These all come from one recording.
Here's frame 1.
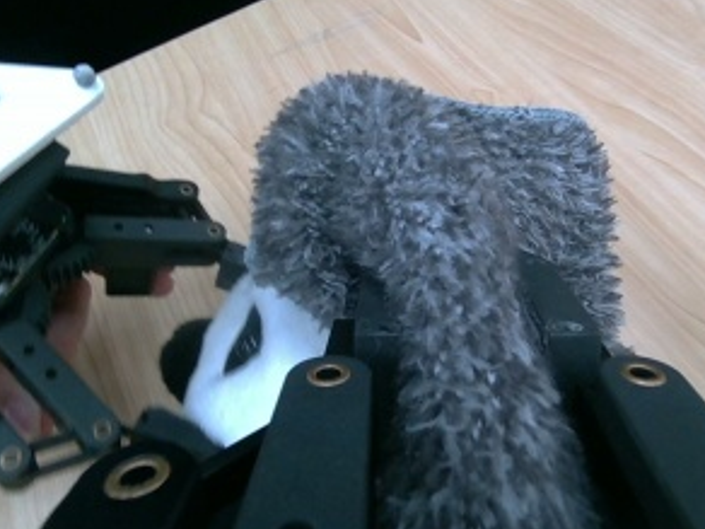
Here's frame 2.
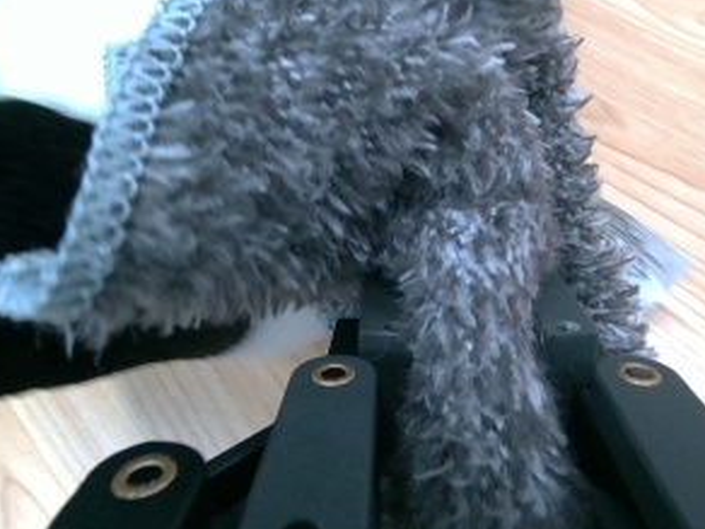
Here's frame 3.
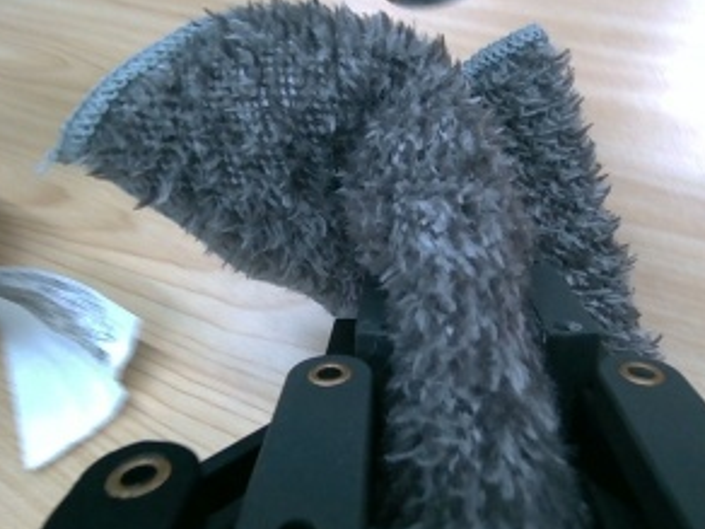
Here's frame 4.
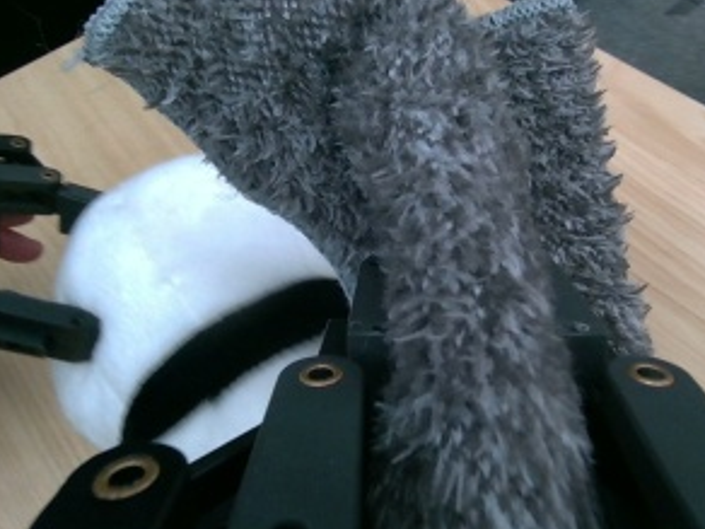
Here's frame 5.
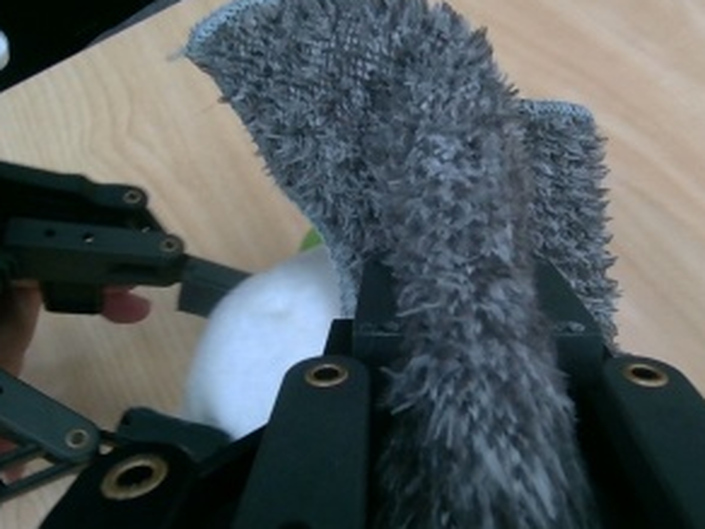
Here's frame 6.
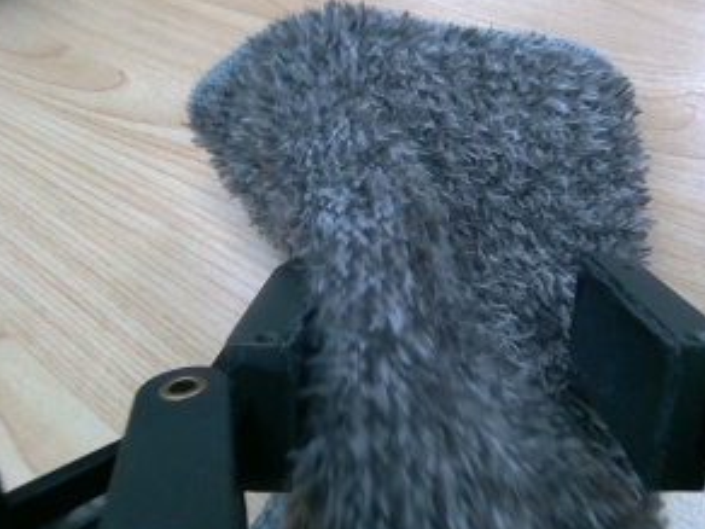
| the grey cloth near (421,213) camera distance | 9.3cm |
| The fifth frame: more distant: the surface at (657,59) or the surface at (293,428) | the surface at (657,59) |
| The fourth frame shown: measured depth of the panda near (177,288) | 18.1cm |
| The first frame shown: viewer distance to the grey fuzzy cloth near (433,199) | 8.9cm |
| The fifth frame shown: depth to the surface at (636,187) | 26.1cm |
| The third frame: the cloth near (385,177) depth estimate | 9.0cm |
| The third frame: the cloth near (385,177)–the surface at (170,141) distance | 3.9cm |
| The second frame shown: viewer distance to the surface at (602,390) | 6.6cm |
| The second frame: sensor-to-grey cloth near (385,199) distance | 9.0cm |
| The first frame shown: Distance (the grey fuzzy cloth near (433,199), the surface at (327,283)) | 3.0cm |
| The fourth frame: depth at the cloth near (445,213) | 7.5cm |
